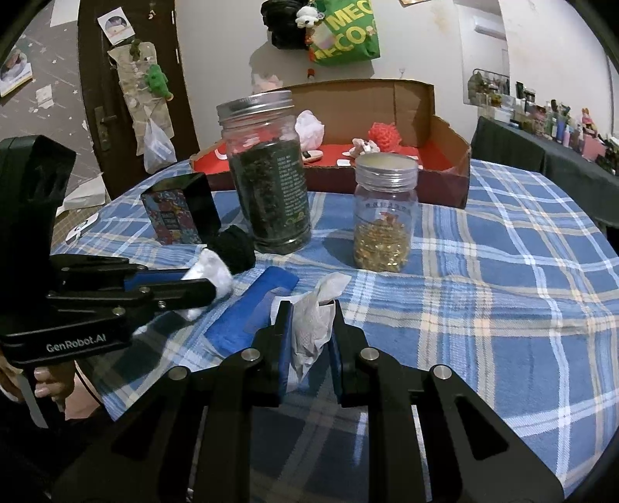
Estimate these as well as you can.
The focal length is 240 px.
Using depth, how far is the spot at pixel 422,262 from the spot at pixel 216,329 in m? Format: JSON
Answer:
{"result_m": 0.152}
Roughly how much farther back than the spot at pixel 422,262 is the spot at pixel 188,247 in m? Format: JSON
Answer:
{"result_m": 0.047}
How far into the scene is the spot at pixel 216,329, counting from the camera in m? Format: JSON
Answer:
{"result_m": 0.127}
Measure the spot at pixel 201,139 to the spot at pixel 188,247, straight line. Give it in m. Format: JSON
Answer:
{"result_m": 1.681}
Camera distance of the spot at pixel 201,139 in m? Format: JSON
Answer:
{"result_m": 1.530}
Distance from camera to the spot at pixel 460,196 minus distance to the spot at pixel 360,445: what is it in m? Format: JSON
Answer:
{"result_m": 0.134}
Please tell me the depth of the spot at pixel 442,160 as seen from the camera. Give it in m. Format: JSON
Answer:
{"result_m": 0.282}
